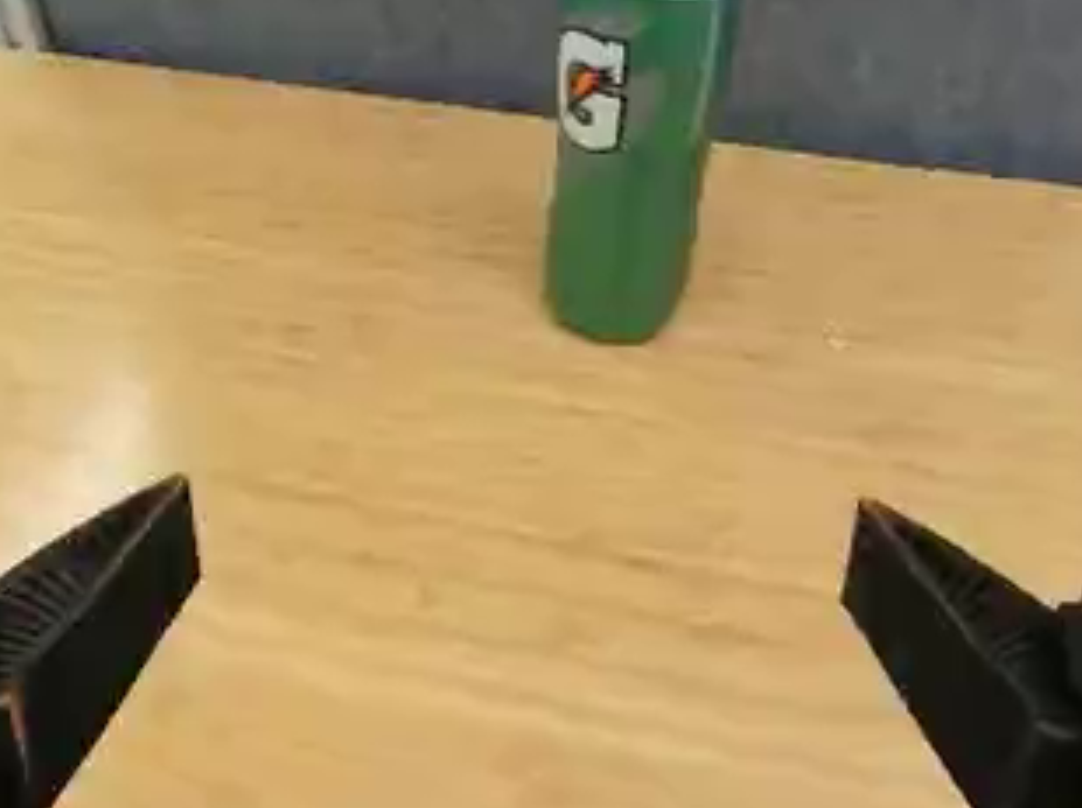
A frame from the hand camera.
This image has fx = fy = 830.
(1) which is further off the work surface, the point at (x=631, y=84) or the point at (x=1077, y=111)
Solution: It's the point at (x=631, y=84).
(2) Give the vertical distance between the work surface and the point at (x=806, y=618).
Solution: It's 0 millimetres up.
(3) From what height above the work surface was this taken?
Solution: The camera is at 297 millimetres.
